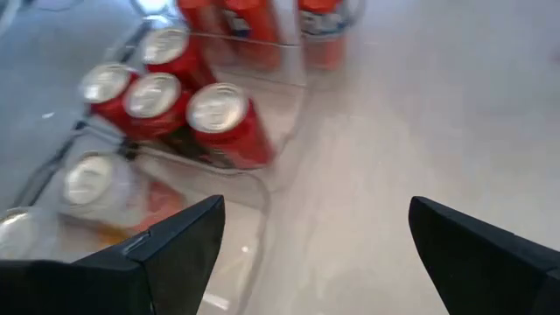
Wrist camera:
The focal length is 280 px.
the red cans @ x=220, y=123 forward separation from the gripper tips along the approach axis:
5.9 in.
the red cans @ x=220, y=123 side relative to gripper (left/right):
Left.
